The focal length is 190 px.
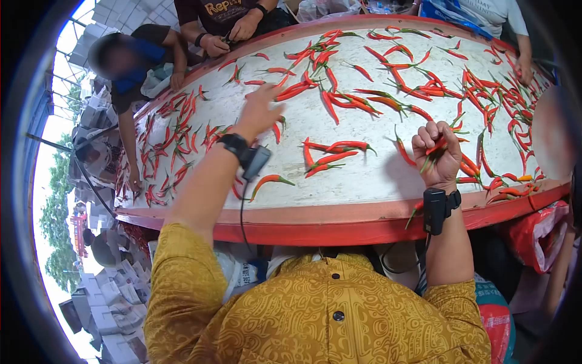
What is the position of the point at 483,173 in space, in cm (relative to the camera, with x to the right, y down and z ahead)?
(41.1, -2.6, 27.2)

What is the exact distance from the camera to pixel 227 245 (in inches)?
23.41

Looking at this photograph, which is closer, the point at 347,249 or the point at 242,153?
the point at 242,153

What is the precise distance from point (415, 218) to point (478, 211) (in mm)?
161

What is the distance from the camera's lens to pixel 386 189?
344 millimetres

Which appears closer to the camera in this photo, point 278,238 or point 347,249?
point 278,238

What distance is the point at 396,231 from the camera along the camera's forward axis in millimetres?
304

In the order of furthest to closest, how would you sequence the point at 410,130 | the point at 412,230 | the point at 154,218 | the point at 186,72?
the point at 186,72, the point at 154,218, the point at 410,130, the point at 412,230

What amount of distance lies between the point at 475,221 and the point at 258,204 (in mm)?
482

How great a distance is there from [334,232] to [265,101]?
29.2 centimetres

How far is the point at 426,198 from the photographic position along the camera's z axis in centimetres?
22.9

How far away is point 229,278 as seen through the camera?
50.6cm

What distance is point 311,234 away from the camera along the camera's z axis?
350 millimetres

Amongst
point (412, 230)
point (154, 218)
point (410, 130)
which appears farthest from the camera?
point (154, 218)

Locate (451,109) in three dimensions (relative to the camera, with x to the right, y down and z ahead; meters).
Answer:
(0.361, -0.184, 0.318)

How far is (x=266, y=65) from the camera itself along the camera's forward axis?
482mm

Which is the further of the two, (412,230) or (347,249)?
(347,249)

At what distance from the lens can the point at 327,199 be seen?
0.371 metres

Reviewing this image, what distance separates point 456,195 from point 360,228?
7.35 inches

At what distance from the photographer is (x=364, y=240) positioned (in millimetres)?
323

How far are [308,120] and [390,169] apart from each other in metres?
0.210

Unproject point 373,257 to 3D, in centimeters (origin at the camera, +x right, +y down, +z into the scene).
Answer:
(16.6, 17.3, 39.5)

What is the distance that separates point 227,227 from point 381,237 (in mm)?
336
